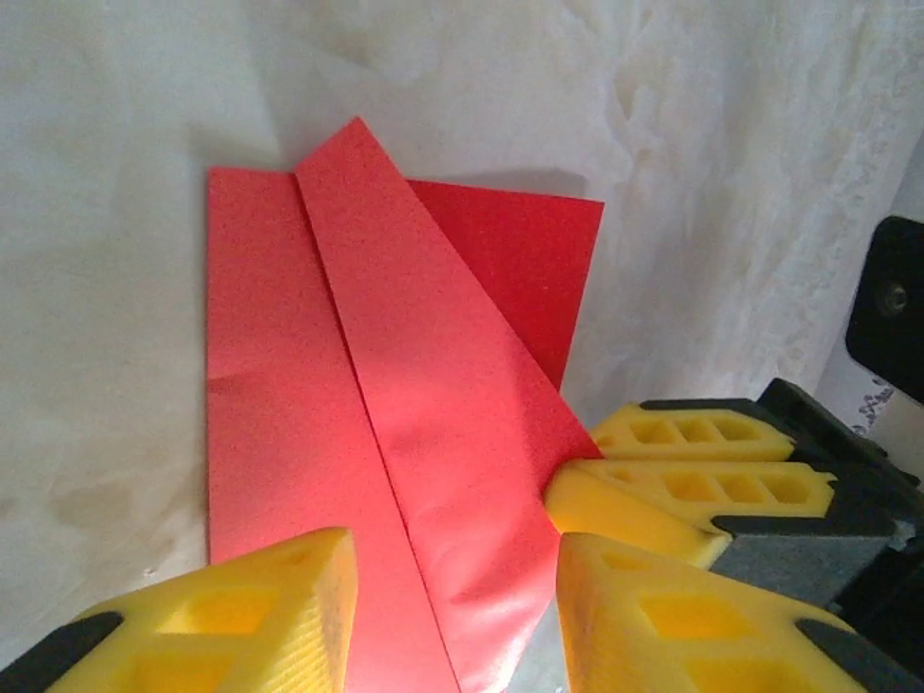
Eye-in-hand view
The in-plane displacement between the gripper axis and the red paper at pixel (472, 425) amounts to 0.3 centimetres to the right and 0.2 centimetres up.
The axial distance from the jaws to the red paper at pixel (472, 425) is 3.8 centimetres.
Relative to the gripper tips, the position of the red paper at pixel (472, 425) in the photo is higher.
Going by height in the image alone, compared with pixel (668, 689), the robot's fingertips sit higher.
